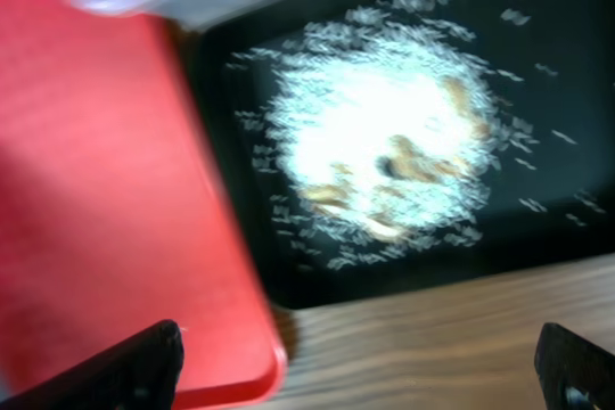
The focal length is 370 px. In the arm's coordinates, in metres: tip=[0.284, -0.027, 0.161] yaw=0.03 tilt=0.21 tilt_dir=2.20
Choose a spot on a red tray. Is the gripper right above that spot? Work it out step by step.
Red tray: pixel (123, 254)
Spot straight below the gripper: (387, 194)
Error right in the picture ≈ -0.219 m
Error up in the picture ≈ -0.062 m
Picture right, in the arm's axes = (cos(yaw), sin(yaw)) = (cos(0.03), sin(0.03)) = (1.000, 0.030)
Picture up, in the arm's axes = (-sin(yaw), cos(yaw)) = (-0.030, 1.000)
Move = error right * picture right + error up * picture up = -0.219 * (1.000, 0.030) + (-0.062) * (-0.030, 1.000) = (-0.217, -0.069) m
Target = tip + move = (0.284, -0.027) + (-0.217, -0.069) = (0.067, -0.096) m
Length of the move = sqrt((-0.217)^2 + (-0.069)^2) = 0.228 m
Lined up (within 0.02 m)? 0.228 >= 0.02, so no
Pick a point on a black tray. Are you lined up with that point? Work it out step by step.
Black tray: pixel (608, 41)
Spot straight below the gripper: (387, 194)
Error right in the picture ≈ 0.126 m
Error up in the picture ≈ 0.096 m
Picture right, in the arm's axes = (cos(yaw), sin(yaw)) = (cos(0.03), sin(0.03)) = (1.000, 0.030)
Picture up, in the arm's axes = (-sin(yaw), cos(yaw)) = (-0.030, 1.000)
Move = error right * picture right + error up * picture up = 0.126 * (1.000, 0.030) + 0.096 * (-0.030, 1.000) = (0.123, 0.100) m
Target = tip + move = (0.284, -0.027) + (0.123, 0.100) = (0.407, 0.073) m
Length of the move = sqrt(0.123^2 + 0.100^2) = 0.159 m
Lined up (within 0.02 m)? 0.159 >= 0.02, so no
